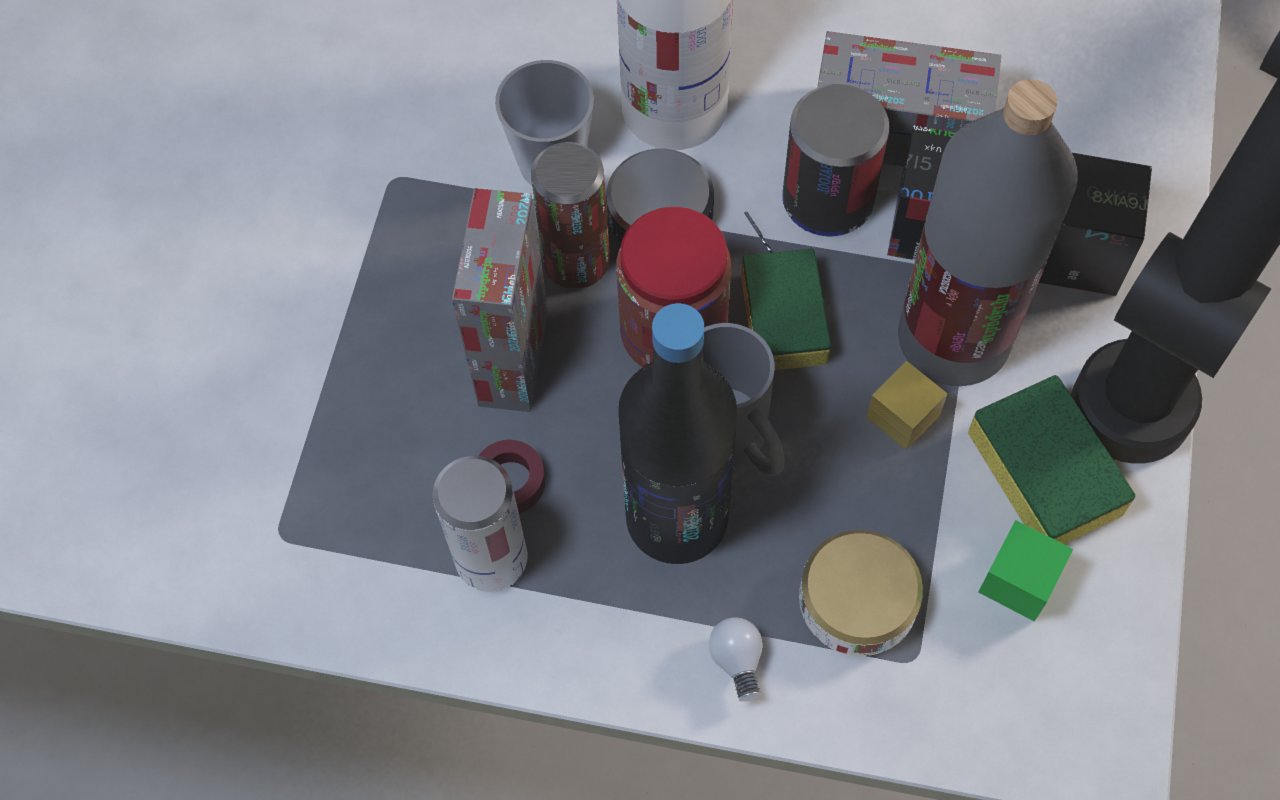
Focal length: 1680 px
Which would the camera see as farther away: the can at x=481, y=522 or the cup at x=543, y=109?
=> The cup is more distant.
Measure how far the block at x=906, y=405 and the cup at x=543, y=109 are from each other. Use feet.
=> 1.3 feet or so.
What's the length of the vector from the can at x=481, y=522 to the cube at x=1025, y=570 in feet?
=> ~1.3 feet
